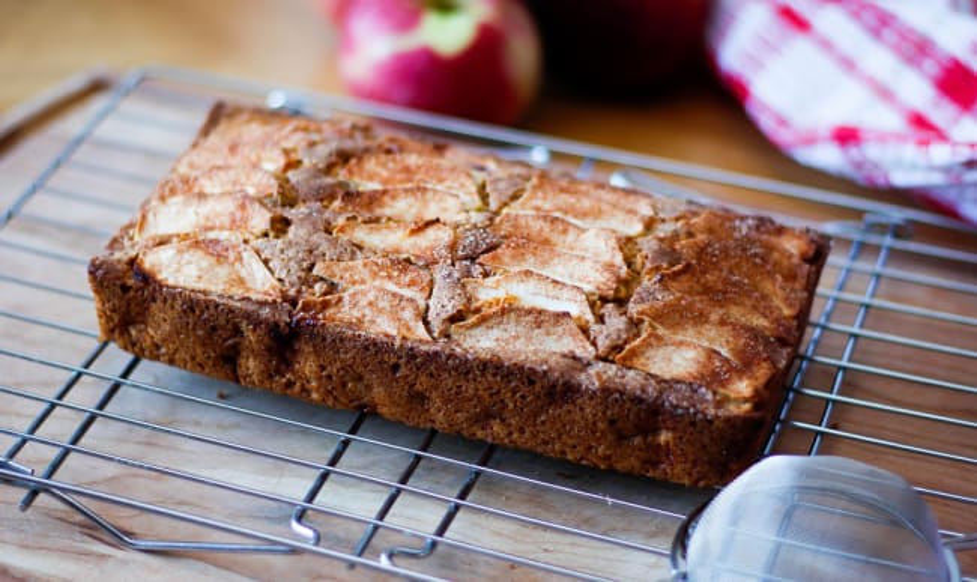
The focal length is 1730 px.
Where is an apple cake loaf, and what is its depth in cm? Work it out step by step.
Pixel: (462, 297)
Opposite edges: (119, 236), (792, 357)
Span in pixels = √((792 - 119)² + (357 - 236)²) = 684 px
True span ≈ 21.0 cm
Distance from the camera = focal length · true span / span in pixels = 1730 · 21.0 / 684 = 53.1 cm
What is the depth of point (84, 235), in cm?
63.1
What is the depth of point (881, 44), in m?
0.674
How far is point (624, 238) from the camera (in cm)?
55.2
